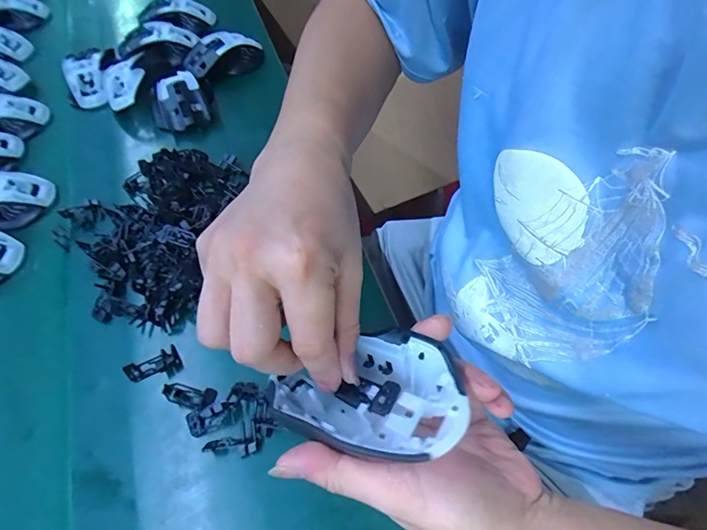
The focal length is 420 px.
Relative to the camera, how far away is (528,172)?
25.0 centimetres

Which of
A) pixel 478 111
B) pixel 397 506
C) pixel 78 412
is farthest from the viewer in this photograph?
pixel 78 412

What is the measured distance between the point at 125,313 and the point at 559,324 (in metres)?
0.384

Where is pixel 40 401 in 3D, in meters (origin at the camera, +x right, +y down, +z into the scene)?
(-0.288, 0.125, 0.382)

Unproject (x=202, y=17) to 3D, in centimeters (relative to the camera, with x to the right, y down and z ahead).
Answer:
(-23.9, -39.4, 66.0)

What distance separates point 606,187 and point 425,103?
1.480ft

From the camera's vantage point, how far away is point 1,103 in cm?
60.5

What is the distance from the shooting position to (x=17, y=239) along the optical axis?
1.575ft

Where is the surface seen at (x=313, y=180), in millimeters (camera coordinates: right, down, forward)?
(-22, -46, 227)

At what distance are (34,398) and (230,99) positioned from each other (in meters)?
0.417

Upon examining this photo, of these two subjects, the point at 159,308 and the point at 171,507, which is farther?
the point at 159,308

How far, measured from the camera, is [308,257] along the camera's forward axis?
0.195 meters

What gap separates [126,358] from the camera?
0.384 meters

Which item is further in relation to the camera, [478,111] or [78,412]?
[78,412]

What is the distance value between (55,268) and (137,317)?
0.147 meters

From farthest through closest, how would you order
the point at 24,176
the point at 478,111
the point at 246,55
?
1. the point at 246,55
2. the point at 24,176
3. the point at 478,111

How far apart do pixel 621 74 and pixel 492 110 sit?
0.088m

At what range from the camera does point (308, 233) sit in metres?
0.204

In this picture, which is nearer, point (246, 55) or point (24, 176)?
point (24, 176)

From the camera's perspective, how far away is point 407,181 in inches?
26.16

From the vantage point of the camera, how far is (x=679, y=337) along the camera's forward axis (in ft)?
0.678

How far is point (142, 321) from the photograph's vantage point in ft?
1.310

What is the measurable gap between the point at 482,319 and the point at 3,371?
1.484ft
